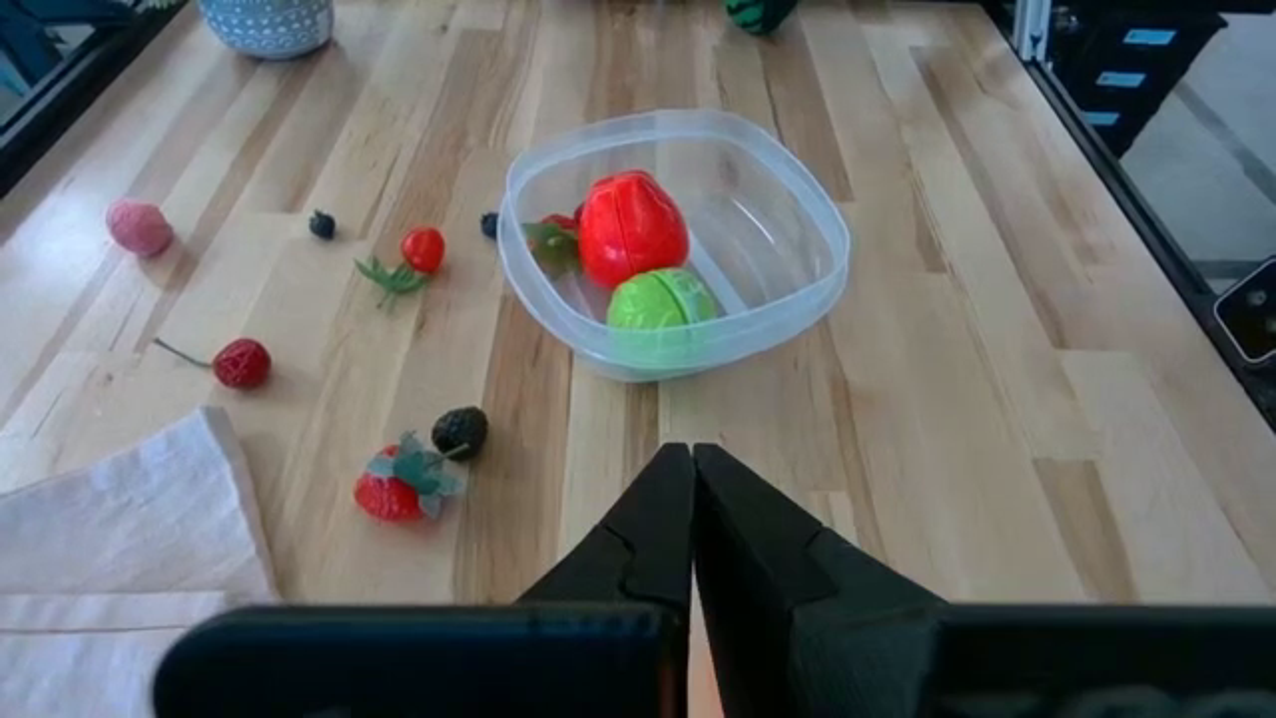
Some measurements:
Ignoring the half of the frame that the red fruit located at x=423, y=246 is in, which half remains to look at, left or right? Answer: Right
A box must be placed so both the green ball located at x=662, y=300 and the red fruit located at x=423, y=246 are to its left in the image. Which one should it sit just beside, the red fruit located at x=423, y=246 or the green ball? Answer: The green ball
